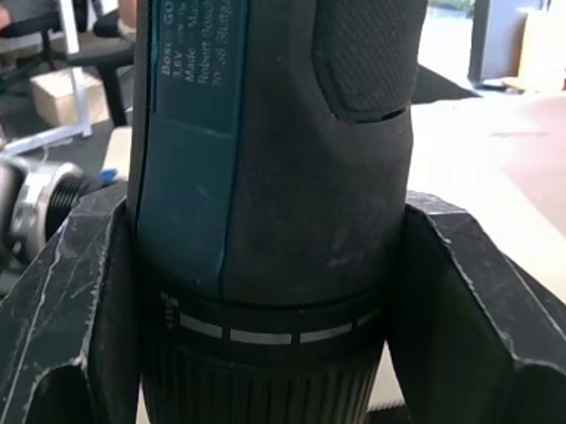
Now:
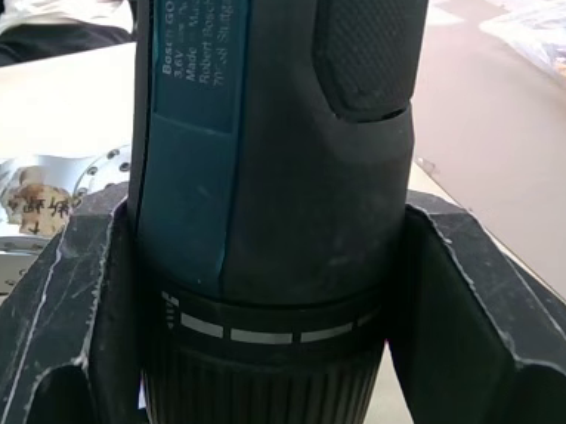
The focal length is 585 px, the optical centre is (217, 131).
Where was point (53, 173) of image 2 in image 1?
hidden
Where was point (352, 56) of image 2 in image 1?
on the gripper
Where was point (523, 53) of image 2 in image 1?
out of view
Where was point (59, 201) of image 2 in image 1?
hidden
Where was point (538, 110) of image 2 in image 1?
out of view
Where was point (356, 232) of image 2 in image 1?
on the gripper
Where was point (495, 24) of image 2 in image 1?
out of view
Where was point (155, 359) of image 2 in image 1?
on the gripper
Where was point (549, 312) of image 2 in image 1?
on the gripper
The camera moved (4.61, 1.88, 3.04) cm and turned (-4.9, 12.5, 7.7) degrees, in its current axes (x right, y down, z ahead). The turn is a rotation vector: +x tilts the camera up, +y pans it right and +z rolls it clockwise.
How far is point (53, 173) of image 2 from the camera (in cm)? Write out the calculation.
Same point in image 1: hidden, so can't triangulate
Estimated depth ≈ 25.4 cm
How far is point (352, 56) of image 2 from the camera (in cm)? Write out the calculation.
Same point in image 1: it moves with the camera, so can't triangulate
Estimated depth ≈ 6.4 cm
